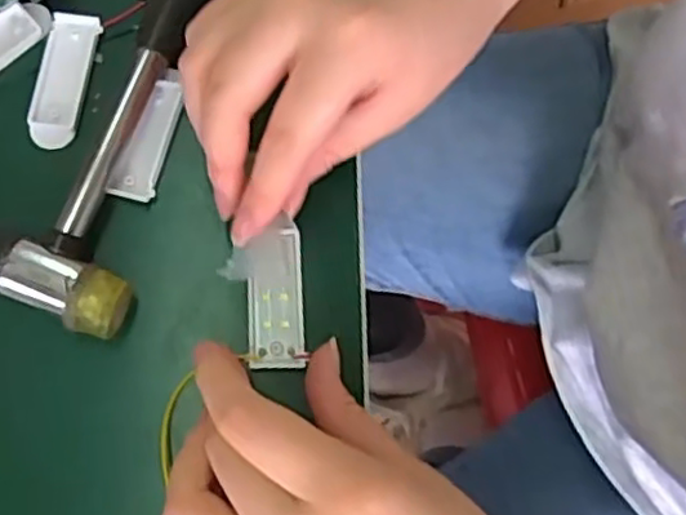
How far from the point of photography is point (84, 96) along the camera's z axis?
312 mm

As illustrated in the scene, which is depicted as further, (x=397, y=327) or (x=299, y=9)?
(x=397, y=327)

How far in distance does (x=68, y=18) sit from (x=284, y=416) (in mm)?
190

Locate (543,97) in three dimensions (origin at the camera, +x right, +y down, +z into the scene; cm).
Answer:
(11.2, -9.4, 48.9)

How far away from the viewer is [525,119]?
484 mm

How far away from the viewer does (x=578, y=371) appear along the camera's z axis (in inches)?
18.37

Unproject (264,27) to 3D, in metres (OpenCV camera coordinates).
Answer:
(-0.025, -0.074, 0.252)

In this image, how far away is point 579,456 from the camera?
48.2 cm

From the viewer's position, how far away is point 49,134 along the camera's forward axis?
0.304 meters

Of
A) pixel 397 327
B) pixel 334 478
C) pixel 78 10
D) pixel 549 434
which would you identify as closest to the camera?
pixel 334 478

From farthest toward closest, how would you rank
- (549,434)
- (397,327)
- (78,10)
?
(397,327) > (549,434) > (78,10)

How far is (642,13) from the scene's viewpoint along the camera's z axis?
1.717 feet

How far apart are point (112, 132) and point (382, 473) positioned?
15.3 centimetres

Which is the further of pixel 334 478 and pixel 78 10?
pixel 78 10

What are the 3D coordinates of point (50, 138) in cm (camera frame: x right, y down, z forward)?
(-11.8, -4.7, 30.4)

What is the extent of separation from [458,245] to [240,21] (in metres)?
0.263

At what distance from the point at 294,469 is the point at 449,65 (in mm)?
140

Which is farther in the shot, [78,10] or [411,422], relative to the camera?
[411,422]

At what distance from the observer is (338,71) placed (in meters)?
0.247

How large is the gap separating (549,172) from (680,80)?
0.172 meters

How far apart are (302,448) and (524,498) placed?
0.866 ft

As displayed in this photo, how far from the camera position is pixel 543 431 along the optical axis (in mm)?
515

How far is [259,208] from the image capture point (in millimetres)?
267
